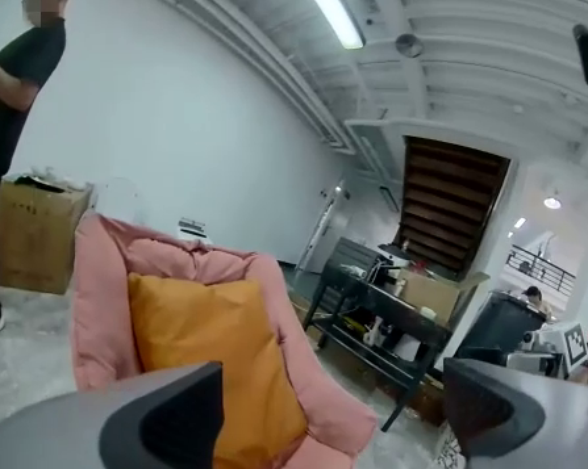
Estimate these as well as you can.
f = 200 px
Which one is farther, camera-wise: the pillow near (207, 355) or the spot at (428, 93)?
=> I'd go with the spot at (428, 93).
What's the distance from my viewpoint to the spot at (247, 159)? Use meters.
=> 2.55 meters.
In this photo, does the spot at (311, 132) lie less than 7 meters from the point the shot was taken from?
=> Yes
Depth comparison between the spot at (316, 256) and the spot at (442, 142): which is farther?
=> Farther: the spot at (316, 256)
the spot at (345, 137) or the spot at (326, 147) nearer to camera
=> The spot at (345, 137) is closer.
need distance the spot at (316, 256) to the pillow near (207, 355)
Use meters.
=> approx 3.57 meters
